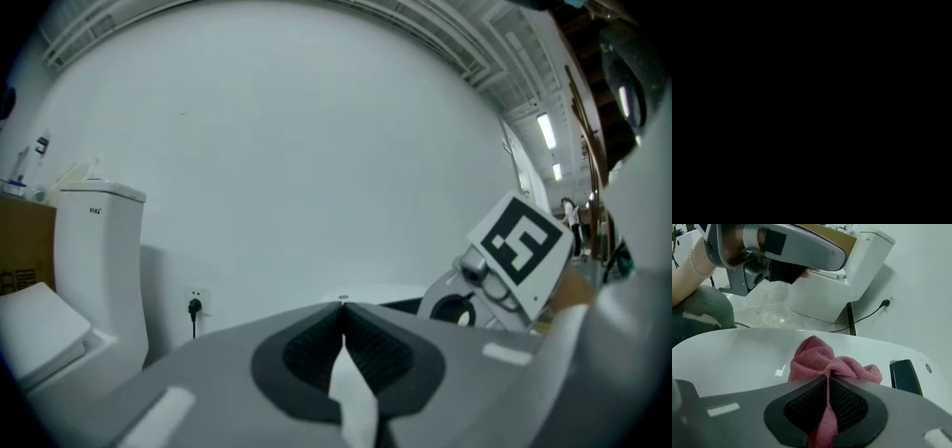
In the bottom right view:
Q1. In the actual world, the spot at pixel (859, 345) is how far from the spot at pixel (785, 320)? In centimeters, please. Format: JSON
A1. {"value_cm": 71.0}

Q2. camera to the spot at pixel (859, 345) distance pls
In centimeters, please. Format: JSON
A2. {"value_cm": 16.2}

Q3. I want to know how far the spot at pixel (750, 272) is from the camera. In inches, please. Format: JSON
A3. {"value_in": 4.2}

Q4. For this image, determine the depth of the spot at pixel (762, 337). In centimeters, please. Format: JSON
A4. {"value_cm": 16.1}

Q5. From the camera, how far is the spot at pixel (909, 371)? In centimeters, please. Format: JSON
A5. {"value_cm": 11.8}

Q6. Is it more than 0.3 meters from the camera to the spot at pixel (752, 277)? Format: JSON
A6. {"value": false}

